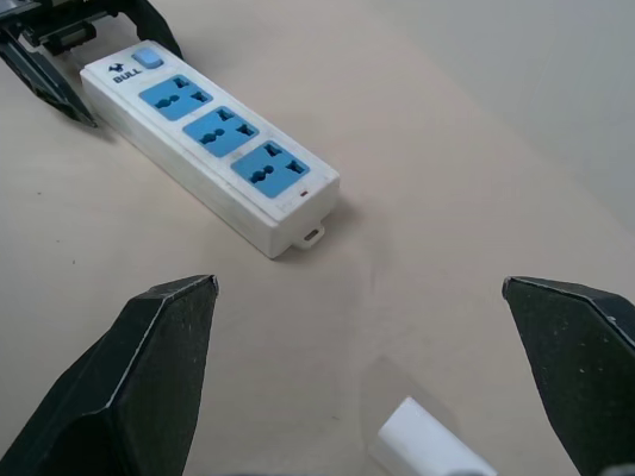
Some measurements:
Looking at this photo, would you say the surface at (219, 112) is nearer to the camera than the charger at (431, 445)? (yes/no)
no
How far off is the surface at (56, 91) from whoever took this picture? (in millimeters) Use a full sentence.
From the lens, the surface at (56, 91) is about 288 mm away.
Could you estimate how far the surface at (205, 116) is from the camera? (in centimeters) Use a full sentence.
In camera coordinates, the surface at (205, 116) has a depth of 27.5 cm.
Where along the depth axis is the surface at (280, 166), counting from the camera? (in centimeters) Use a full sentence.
The depth of the surface at (280, 166) is 26.0 cm.
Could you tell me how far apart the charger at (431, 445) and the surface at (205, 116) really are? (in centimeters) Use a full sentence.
The distance from the charger at (431, 445) to the surface at (205, 116) is 21.1 cm.
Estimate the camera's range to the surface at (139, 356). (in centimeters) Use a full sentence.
The z-distance from the camera to the surface at (139, 356) is 6.5 cm.
